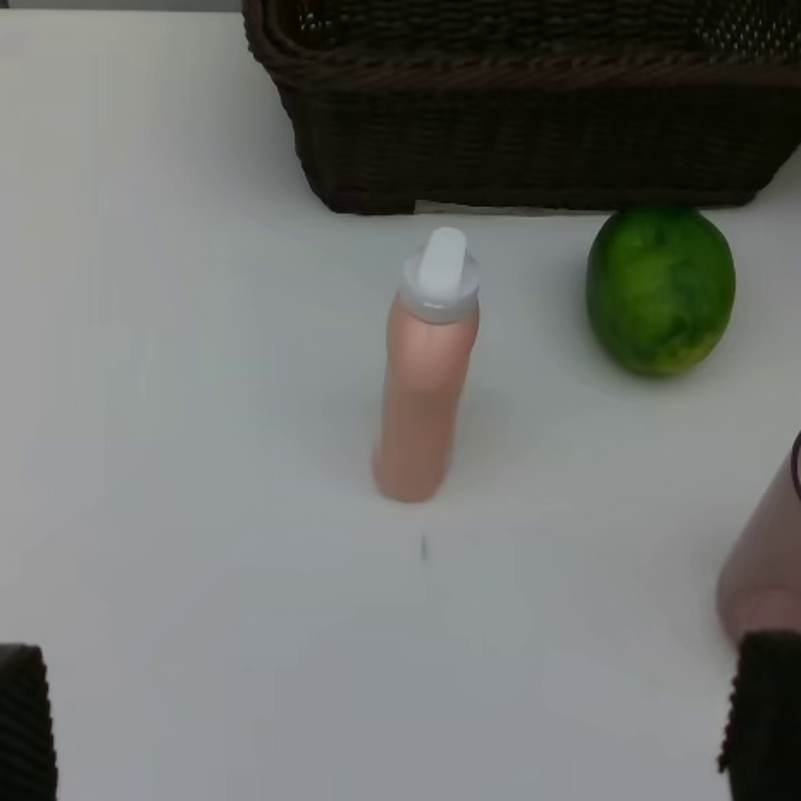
If someone at the camera is told to take the leftmost of the two, which do they pick, the green fruit at <660, 290> or the pink bottle at <424, 393>?
1. the pink bottle
2. the green fruit
1
Does moving the pink bottle at <424, 393> leftward, as the camera sees it, eat into the gap between it and the green fruit at <660, 290>?
1. no
2. yes
1
